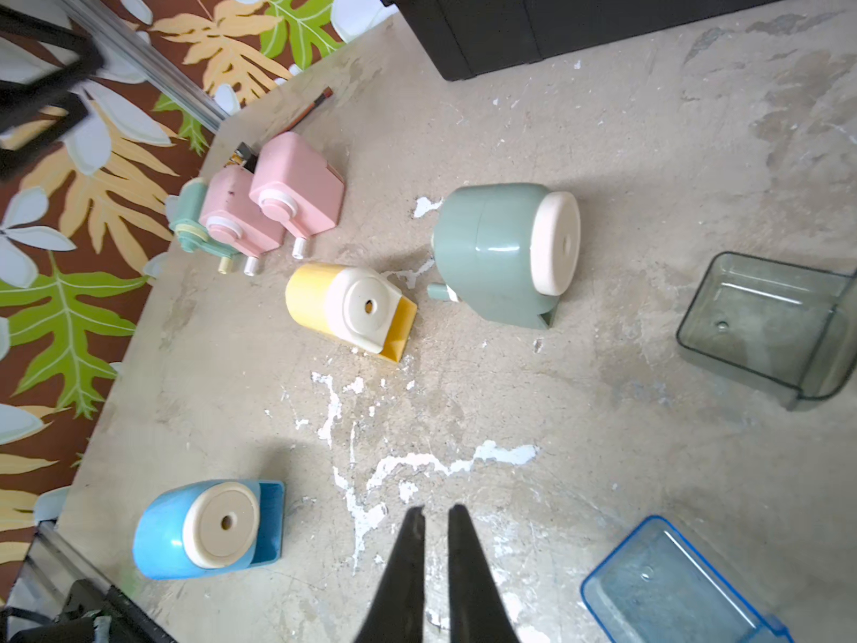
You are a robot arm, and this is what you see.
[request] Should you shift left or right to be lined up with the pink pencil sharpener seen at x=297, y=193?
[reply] Looks like left.
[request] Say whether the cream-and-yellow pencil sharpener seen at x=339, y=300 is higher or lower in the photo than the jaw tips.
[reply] The cream-and-yellow pencil sharpener seen at x=339, y=300 is higher in the photo.
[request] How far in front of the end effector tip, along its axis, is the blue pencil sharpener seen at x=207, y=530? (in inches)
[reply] Roughly 3.5 in.
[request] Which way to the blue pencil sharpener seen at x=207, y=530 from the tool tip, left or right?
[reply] I'm going with left.
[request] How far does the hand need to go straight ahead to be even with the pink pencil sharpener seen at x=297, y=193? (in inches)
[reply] 11.8 in in the pointing direction.
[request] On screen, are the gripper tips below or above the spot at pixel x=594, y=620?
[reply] The gripper tips appear above the spot at pixel x=594, y=620 in the frame.
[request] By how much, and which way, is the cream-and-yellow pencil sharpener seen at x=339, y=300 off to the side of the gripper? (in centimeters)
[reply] I'd say 5.9 cm to the left.
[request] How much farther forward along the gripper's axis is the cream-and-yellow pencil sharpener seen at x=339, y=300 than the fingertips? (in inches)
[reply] 5.6 in along the approach axis.
